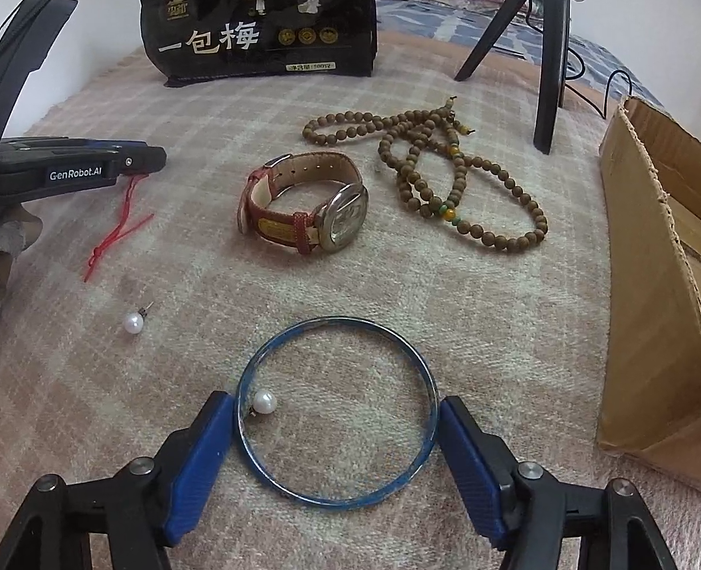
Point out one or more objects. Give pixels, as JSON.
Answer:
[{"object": "wooden bead strand", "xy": [444, 172]}, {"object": "red-strapped watch", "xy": [307, 211]}, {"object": "blue bangle", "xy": [338, 411]}]

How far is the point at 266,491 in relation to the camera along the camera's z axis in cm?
9.8

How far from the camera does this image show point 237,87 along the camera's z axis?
0.280 metres

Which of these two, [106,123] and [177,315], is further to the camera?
[106,123]

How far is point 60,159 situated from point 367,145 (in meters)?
0.174

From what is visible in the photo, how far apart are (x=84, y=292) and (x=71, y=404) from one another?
6.1cm

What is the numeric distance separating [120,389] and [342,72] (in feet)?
1.038

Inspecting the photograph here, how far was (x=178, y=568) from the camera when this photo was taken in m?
0.078

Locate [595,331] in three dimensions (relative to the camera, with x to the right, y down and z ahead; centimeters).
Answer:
(11.4, 2.0, 13.3)

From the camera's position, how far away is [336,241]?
0.153 metres

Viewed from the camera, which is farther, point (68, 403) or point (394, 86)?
point (394, 86)

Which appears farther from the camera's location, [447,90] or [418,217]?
[447,90]

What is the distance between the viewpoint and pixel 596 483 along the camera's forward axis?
9.4 cm

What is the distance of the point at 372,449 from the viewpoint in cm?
10.7

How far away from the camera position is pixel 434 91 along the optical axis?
27.4cm

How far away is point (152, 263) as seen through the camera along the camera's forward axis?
154 millimetres

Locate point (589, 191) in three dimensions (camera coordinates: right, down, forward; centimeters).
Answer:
(16.8, -6.8, 19.8)

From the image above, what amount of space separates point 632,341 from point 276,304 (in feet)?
0.478
